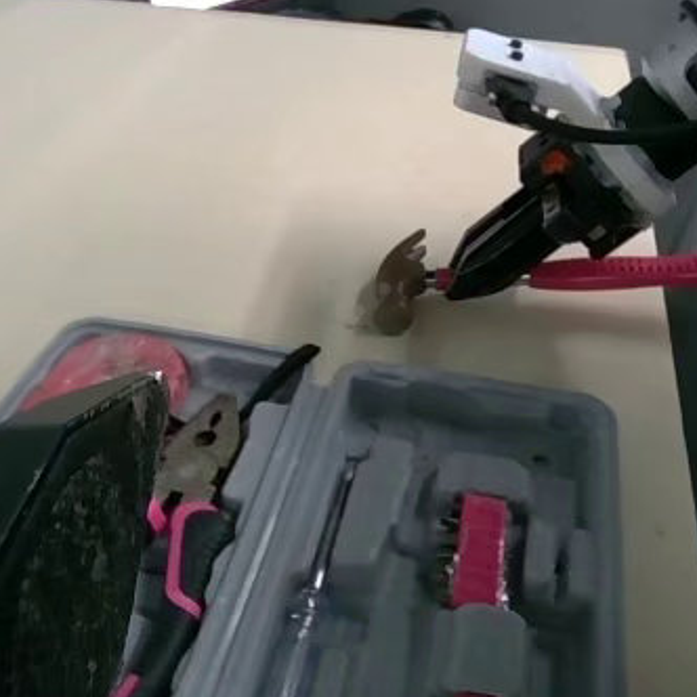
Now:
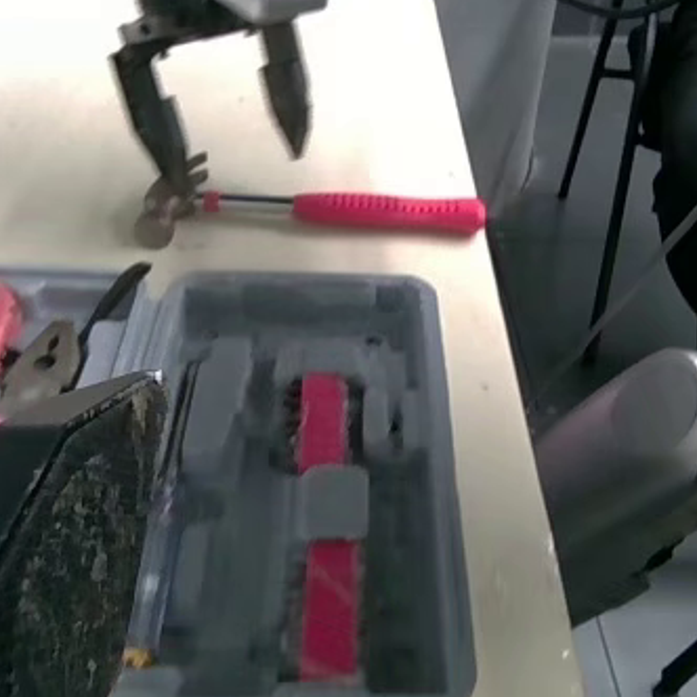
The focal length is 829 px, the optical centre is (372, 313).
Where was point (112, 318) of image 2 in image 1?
[275, 399]
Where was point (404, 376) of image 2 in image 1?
[572, 509]
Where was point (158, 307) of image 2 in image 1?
[322, 394]
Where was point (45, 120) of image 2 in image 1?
[233, 178]
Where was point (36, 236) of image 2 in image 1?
[212, 298]
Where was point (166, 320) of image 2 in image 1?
[329, 409]
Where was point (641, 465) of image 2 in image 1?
out of view
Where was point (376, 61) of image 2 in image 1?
hidden
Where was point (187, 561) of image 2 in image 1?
[324, 688]
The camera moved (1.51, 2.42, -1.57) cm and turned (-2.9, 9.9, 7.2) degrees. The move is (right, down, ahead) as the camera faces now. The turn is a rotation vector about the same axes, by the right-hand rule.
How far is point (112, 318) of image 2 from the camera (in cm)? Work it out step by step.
Same point in image 1: (275, 399)
Lens distortion: small
Without the rotation = (275, 399) rotated by (2.9, -9.9, -7.2) degrees = (136, 380)
Parallax in y = 380 - 318 = 62 px
Pixels from centre = 380 - 313 = 67 px
Depth = (focal length · move down - pixels from centre · move ahead) / parallax = (829 · 2.42 - 67 · (-1.57)) / 62 = (2006.18 - (-105.19)) / 62 = 2111.37 / 62 = 34.1 cm
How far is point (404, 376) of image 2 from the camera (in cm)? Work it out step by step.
Same point in image 1: (572, 509)
Lens distortion: small
Without the rotation = (572, 509) rotated by (2.9, -9.9, -7.2) degrees = (444, 444)
Parallax in y = 444 - 376 = 68 px
Pixels from centre = 444 - 313 = 131 px
Depth = (focal length · move down - pixels from centre · move ahead) / parallax = (829 · 2.42 - 131 · (-1.57)) / 68 = (2006.18 - (-205.67)) / 68 = 2211.85 / 68 = 32.5 cm
